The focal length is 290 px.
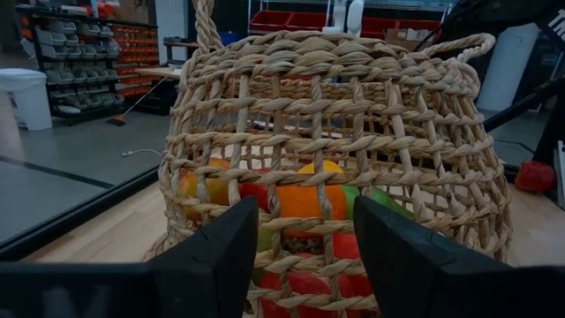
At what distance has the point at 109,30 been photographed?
3935 millimetres

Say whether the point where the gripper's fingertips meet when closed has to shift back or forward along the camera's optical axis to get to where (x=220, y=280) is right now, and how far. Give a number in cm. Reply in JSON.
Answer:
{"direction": "back", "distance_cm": 4.9}

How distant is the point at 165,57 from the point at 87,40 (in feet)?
4.409

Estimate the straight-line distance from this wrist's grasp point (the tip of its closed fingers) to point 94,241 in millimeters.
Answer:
356

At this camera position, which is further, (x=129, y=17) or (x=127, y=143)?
(x=129, y=17)

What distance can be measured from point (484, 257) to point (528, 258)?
1.472 ft

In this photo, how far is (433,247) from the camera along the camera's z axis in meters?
0.067

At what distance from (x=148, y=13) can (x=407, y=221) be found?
220.48 inches

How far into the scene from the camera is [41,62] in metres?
3.225

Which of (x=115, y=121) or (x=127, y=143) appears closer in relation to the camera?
(x=127, y=143)

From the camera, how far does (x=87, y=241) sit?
1.154ft

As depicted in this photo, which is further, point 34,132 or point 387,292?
point 34,132

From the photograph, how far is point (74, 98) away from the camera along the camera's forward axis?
3566 mm

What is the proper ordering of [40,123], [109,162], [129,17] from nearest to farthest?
[109,162] < [40,123] < [129,17]

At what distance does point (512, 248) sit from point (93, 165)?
9.665ft

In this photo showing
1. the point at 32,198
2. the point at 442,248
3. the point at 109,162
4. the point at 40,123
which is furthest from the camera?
the point at 40,123

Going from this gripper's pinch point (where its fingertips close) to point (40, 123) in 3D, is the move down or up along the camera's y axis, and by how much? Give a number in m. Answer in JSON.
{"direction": "up", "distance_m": 0.451}

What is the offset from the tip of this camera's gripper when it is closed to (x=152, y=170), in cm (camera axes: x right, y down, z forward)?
(-25.8, -0.4, 42.4)

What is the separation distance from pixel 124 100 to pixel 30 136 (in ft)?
4.619

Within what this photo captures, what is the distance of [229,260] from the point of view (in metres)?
0.067

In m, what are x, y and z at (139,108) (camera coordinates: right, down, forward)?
(-2.221, -0.815, 4.333)

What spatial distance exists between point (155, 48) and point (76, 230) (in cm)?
520.5

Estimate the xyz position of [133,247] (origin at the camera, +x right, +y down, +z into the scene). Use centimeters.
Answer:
(-18.5, 10.5, 34.7)

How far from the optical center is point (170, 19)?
15.878ft

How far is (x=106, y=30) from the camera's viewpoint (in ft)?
12.811

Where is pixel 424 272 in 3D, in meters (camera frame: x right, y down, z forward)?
(0.032, 0.025, 0.064)

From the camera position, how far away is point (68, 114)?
11.323 feet
